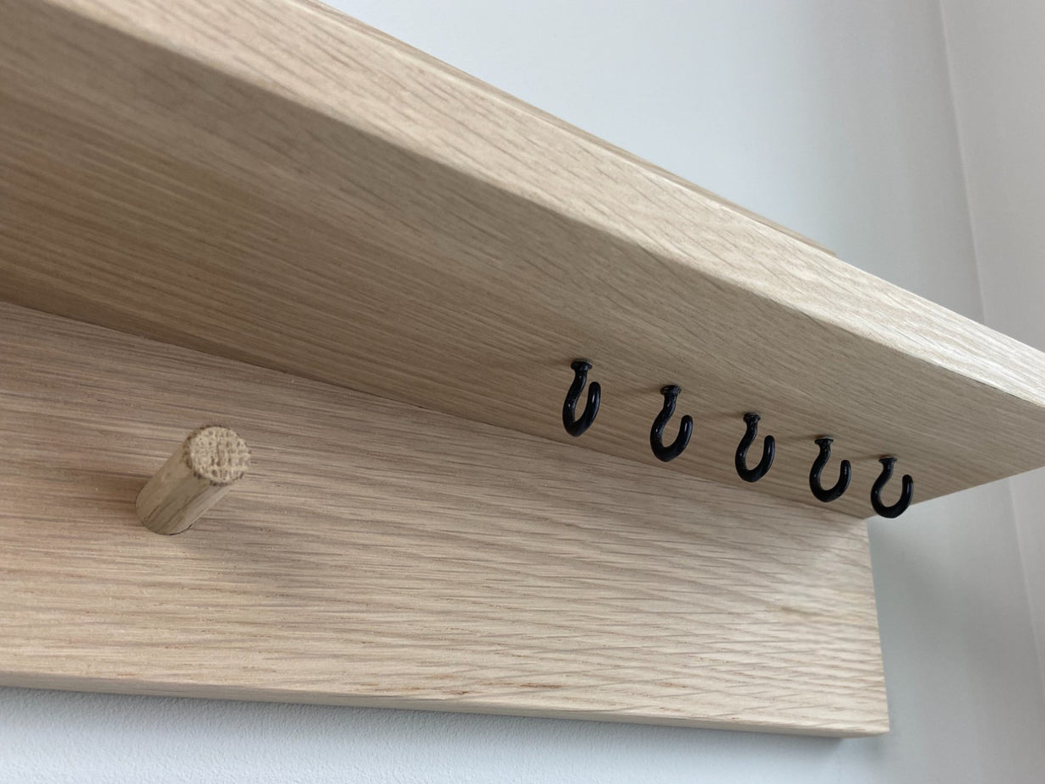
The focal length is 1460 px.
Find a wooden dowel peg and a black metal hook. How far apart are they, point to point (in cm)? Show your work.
Wooden dowel peg: at (192, 479), depth: about 41.8 cm
Black metal hook: at (575, 397), depth: about 51.3 cm
Offset across the image: about 11.2 cm
Depth offset = 51.3 - 41.8 = 9.5 cm
Distance = sqrt(offset across the image^2 + depth offset^2) = sqrt(11.2^2 + 9.5^2) = 14.7 cm
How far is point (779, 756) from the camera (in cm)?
66.5
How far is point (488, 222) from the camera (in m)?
0.43
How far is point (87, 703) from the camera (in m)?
0.47
